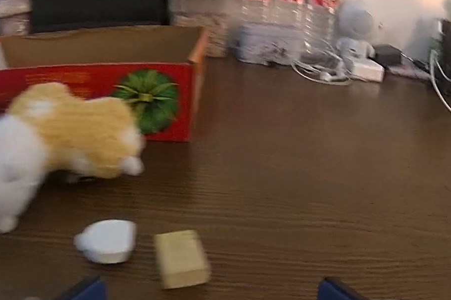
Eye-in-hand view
If the stuffed toy were exchanged with the small beige block seen at [183, 264], would the stuffed toy have to travel leftward in the camera's view? No
In normalised coordinates running from -1 at the right edge to +1 at the left edge, is the stuffed toy's horizontal coordinate negative or positive? Positive
Reading the image from its top edge downward, does the stuffed toy come after the small beige block seen at [183, 264]? No
